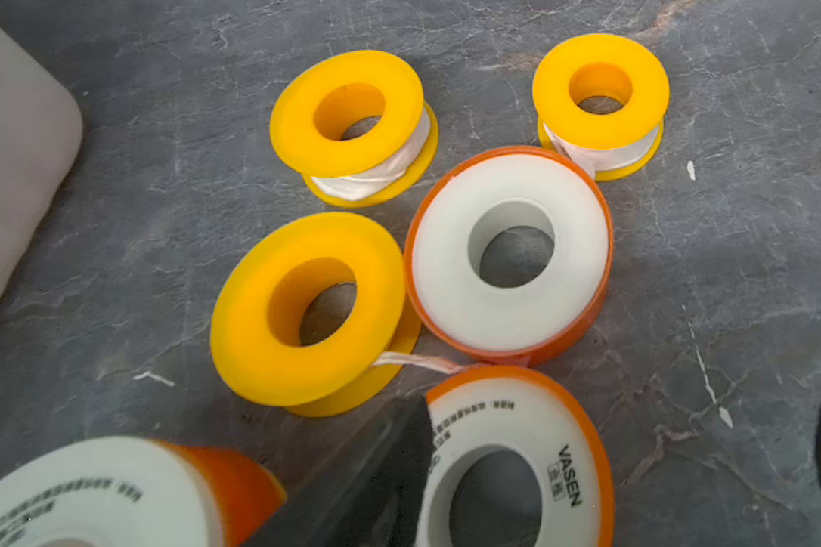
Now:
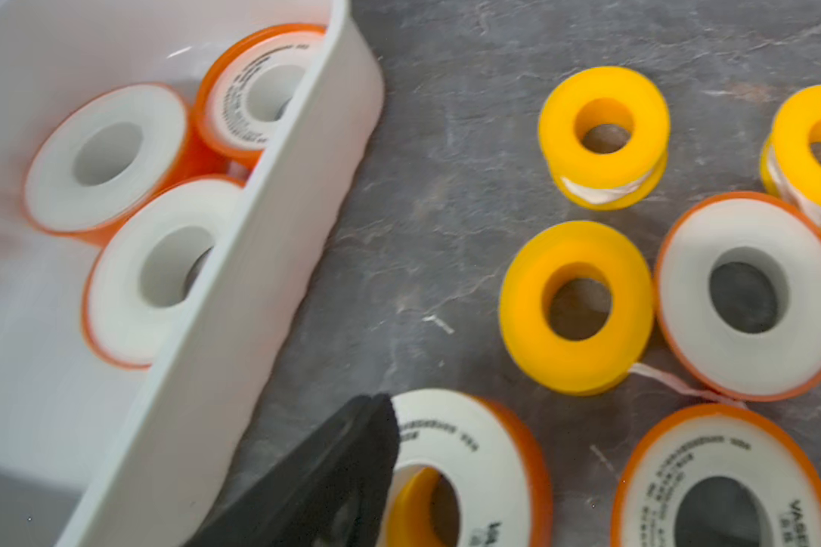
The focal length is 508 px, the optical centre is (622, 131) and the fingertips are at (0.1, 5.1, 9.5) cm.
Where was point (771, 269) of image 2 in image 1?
[543, 221]
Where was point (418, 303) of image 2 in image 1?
[127, 361]
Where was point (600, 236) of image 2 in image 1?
[342, 226]
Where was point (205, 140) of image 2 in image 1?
out of view
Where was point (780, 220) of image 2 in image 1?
[544, 168]
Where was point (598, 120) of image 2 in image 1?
[352, 113]
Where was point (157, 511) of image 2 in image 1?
out of view
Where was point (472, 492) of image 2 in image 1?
out of view
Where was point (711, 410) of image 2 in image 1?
[468, 377]
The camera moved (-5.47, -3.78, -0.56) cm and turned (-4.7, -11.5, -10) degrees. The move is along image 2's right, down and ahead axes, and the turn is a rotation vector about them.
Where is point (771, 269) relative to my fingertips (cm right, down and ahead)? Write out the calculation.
In image 1: (543, 221)
Lens distortion: small
With the camera's turn undone = (543, 221) rotated by (4.7, 11.5, 10) degrees = (635, 172)
Parallax in x = 635 - 771 = -136 px
Pixels from centre = 635 - 622 = 13 px
Depth = (focal length * move right - pixels from centre * move ahead) / parallax = (508 * (-5.47) - 13 * (-0.56)) / (-136) = (-2778.76 - (-7.28)) / (-136) = -2771.48 / (-136) = 20.4 cm
Right of the camera ~ 6.0 cm
Down from the camera ~ 5.2 cm
Offset = (right, down, depth) - fingertips = (6.0, 5.2, 20.4) - (0.1, 5.1, 9.5) = (5.9, 0.1, 10.9) cm
Between the fingers? no
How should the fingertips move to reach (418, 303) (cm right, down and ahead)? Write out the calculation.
In image 1: (127, 361)
Lens distortion: small
With the camera's turn undone = (127, 361) rotated by (4.7, 11.5, 10) degrees = (282, 217)
Parallax in x = 282 - 418 = -136 px
Pixels from centre = 282 - 622 = -340 px
Depth = (focal length * move right - pixels from centre * move ahead) / parallax = (508 * (-5.47) - (-340) * (-0.56)) / (-136) = (-2778.76 - 190.4) / (-136) = -2969.16 / (-136) = 21.8 cm
Right of the camera ~ -8.8 cm
Down from the camera ~ 6.9 cm
Offset = (right, down, depth) - fingertips = (-8.8, 6.9, 21.8) - (0.1, 5.1, 9.5) = (-8.9, 1.8, 12.3) cm
Between the fingers? no
